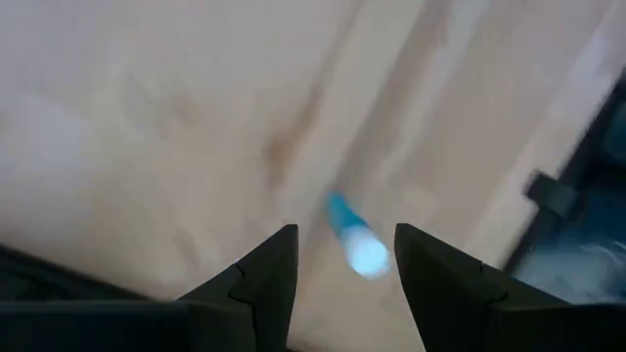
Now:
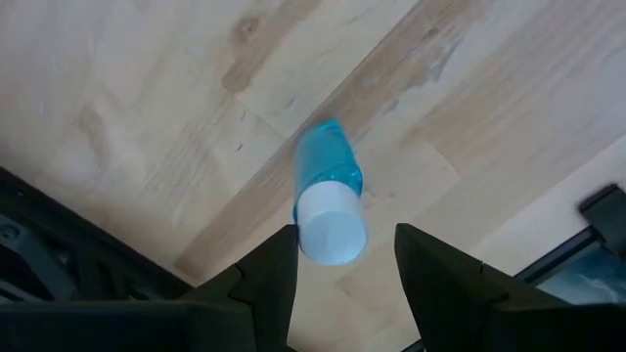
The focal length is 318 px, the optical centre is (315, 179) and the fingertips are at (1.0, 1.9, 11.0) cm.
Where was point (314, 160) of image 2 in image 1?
[336, 217]
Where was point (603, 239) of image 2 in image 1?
[554, 211]
